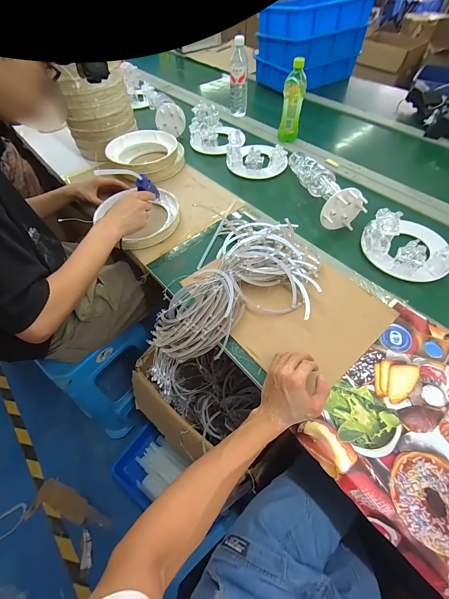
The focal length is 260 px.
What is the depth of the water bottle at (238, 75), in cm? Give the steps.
Endpoints: (240, 34), (237, 117)
Real size ≈ 30.4 cm
Size in the image = √((240 - 237)² + (117 - 34)²) = 83 px
Depth = focal length × real size / size in the image = 260 × 30.4 / 83 = 95.2 cm
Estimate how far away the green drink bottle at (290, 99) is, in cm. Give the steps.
Endpoints: (299, 56), (287, 143)
Real size ≈ 27.8 cm
Size in the image = √((299 - 287)² + (143 - 56)²) = 88 px
Depth = focal length × real size / size in the image = 260 × 27.8 / 88 = 82.1 cm
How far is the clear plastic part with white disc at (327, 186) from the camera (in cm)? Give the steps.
Endpoints: (288, 158), (367, 212)
Real size ≈ 25.8 cm
Size in the image = √((367 - 288)² + (212 - 158)²) = 96 px
Depth = focal length × real size / size in the image = 260 × 25.8 / 96 = 69.9 cm
